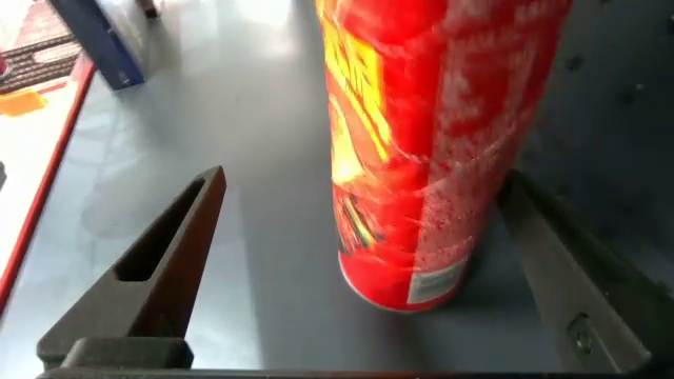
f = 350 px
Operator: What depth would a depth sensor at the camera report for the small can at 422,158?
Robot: 3.6 inches
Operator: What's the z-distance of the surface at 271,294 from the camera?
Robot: 7.8 inches
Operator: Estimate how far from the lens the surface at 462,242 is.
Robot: 5.0 inches
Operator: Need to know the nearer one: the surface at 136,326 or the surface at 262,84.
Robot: the surface at 136,326
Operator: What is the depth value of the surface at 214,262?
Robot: 8.5 inches
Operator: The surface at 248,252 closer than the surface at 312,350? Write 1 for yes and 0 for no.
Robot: 0
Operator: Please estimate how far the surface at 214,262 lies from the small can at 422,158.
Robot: 6.6 inches
